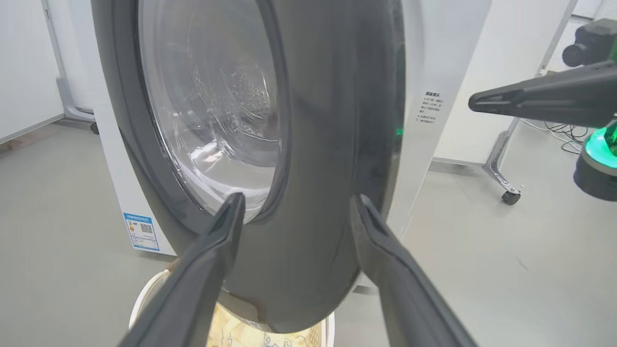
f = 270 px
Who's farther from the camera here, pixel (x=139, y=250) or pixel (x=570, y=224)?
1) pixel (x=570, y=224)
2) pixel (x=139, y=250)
1
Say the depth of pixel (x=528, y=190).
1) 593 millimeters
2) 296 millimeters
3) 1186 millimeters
3
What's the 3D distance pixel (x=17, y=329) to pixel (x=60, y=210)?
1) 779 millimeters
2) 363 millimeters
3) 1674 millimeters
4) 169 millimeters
2
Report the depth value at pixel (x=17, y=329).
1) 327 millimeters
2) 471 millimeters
2
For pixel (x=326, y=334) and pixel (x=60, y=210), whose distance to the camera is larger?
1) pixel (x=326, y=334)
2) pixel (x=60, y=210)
2
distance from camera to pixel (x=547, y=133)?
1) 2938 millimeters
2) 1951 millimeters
2
